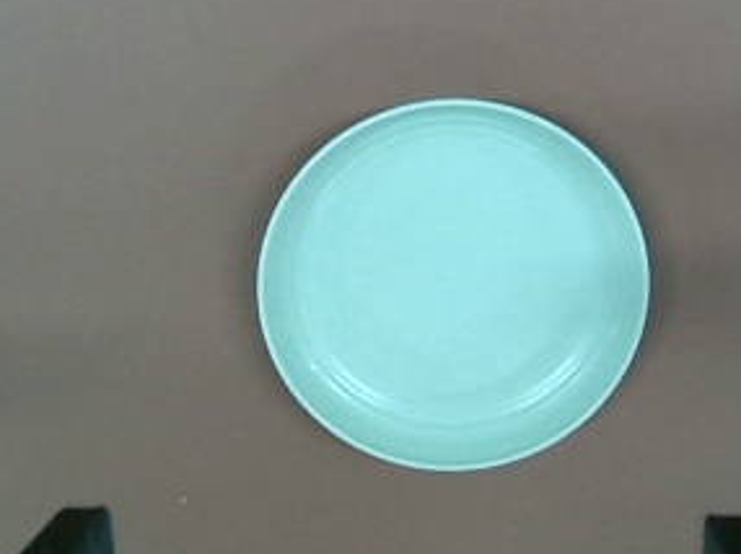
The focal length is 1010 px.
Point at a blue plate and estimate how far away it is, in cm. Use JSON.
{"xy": [452, 265], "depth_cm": 52.7}
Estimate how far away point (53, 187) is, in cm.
51.3
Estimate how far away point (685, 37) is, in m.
0.511
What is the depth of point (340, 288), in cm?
52.4
